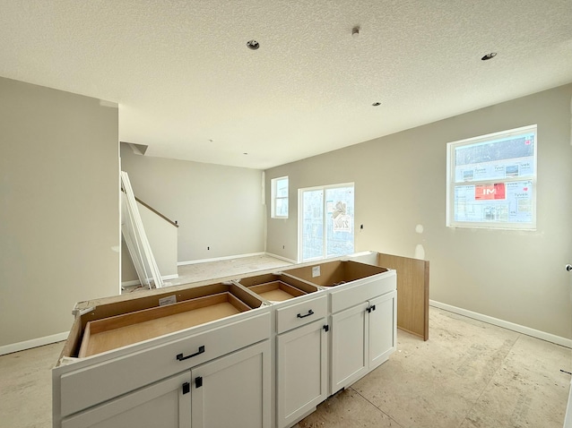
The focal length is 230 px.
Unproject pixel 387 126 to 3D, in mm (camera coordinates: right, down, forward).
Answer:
(1558, -1339, 3445)

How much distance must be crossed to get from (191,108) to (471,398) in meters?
3.93

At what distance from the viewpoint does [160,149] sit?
15.6 ft

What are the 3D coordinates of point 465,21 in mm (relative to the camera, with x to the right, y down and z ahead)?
(1222, -1308, 1530)

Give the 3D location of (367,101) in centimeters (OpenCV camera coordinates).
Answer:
(96, -133, 266)

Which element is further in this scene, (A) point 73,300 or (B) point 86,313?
(A) point 73,300

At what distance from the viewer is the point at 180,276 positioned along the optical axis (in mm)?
4794

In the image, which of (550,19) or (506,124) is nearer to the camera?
(550,19)

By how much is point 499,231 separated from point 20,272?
5.30 meters

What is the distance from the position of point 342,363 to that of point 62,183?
3288 millimetres

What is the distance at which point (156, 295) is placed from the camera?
1352 mm

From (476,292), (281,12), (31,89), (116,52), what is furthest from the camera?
(476,292)

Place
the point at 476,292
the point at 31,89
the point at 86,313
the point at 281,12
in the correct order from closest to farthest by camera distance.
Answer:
the point at 86,313, the point at 281,12, the point at 31,89, the point at 476,292

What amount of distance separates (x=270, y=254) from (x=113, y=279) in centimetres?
444

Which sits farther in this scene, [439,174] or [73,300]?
[439,174]

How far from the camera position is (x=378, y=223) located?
4.00 metres

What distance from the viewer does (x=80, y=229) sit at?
2547 millimetres

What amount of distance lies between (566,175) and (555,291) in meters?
1.21

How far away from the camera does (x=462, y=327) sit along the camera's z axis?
270 cm

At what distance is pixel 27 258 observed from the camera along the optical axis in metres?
2.32

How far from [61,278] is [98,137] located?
5.34 feet

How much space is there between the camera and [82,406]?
2.58 feet

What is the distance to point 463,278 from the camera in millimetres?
2982
